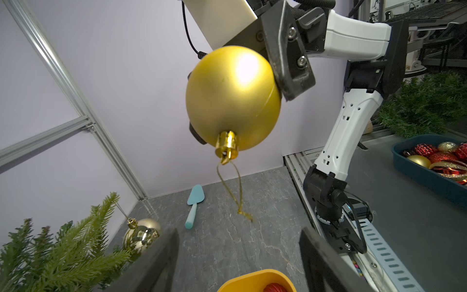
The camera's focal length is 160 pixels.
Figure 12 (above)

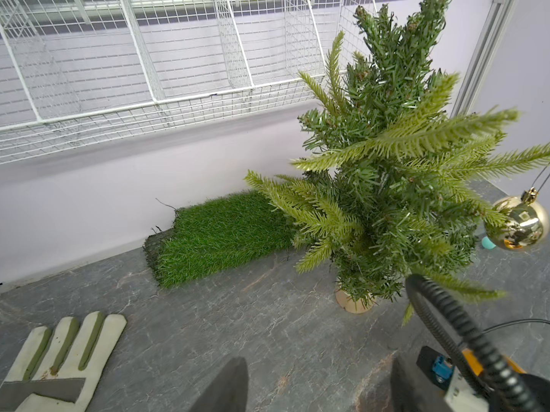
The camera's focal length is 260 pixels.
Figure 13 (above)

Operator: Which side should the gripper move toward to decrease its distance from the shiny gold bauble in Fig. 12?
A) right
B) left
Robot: B
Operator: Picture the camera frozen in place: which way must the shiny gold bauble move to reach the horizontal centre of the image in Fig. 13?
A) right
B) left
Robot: B
